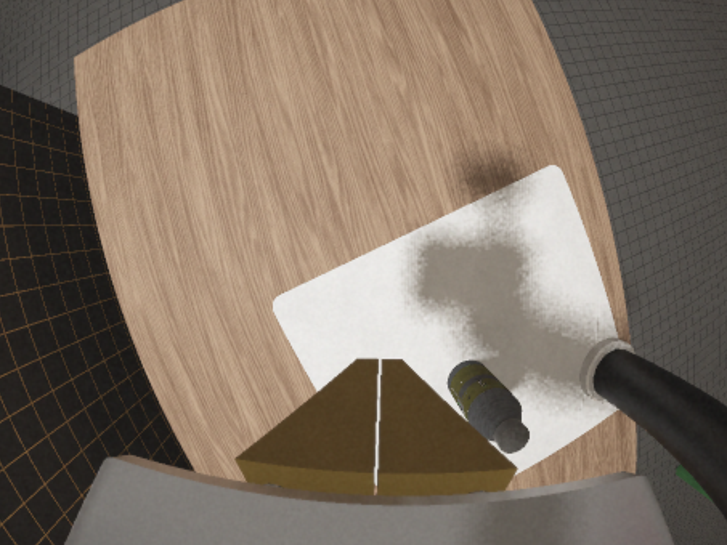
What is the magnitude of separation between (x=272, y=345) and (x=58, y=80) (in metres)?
1.369

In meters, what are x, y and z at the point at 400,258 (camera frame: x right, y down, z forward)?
(0.040, -0.015, 0.419)

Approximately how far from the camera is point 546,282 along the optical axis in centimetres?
42.9

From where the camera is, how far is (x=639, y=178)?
1.076 meters

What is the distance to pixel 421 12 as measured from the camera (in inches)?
15.15

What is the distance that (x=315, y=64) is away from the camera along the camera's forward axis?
39.0 cm

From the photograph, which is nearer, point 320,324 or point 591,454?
point 320,324

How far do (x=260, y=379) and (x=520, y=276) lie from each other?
1.075 feet

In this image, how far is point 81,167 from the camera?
545 mm

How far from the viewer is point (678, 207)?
109.5cm

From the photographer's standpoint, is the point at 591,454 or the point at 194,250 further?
the point at 591,454

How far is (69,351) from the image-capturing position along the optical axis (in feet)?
1.408

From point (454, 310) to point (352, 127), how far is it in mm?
235

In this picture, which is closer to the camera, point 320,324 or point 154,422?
point 320,324

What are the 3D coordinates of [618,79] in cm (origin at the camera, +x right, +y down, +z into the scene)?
(90.6, -67.3, 103.0)

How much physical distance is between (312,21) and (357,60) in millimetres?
76

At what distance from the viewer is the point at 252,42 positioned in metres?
0.383
